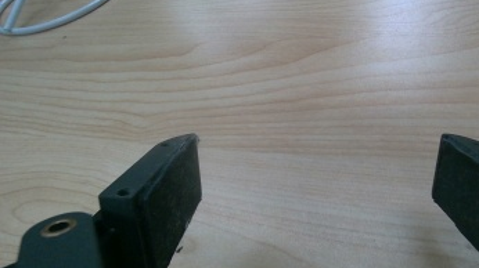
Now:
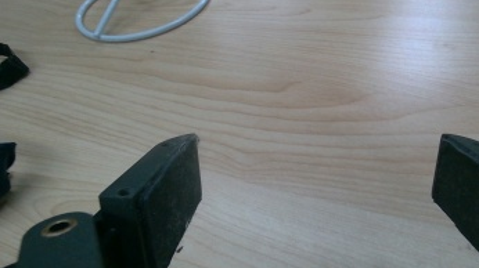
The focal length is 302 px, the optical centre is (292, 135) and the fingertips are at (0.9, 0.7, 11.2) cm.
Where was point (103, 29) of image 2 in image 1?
[14, 23]
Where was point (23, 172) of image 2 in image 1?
out of view
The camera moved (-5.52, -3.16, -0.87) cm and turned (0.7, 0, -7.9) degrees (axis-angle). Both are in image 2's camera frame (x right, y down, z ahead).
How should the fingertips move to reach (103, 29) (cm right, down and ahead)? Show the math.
In image 1: (14, 23)
Lens distortion: small
Without the rotation = (14, 23) rotated by (-0.7, 0, 7.9) degrees = (33, -10)
Parallax in x = 33 - 103 = -70 px
Pixels from centre = 33 - 292 = -259 px
Depth = (focal length * move right - pixels from centre * move ahead) / parallax = (302 * (-5.52) - (-259) * (-0.87)) / (-70) = (-1667.04 - 225.33) / (-70) = -1892.37 / (-70) = 27.0 cm
Right of the camera: about -17.1 cm
Down from the camera: about -9.6 cm
From the fingertips = (right, down, depth) - fingertips = (-17.1, -9.6, 27.0) - (0.9, 0.7, 11.2) = (-18.0, -10.3, 15.8) cm
Would the fingertips close on that exact spot? no
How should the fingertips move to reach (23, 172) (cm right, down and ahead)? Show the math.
In image 1: out of view, so can't triangulate
Depth by eye: about 19.0 cm
Right of the camera: about -17.1 cm
Down from the camera: about 2.4 cm
From the fingertips = (right, down, depth) - fingertips = (-17.1, 2.4, 19.0) - (0.9, 0.7, 11.2) = (-18.0, 1.7, 7.8) cm
Would the fingertips close on that exact spot? no
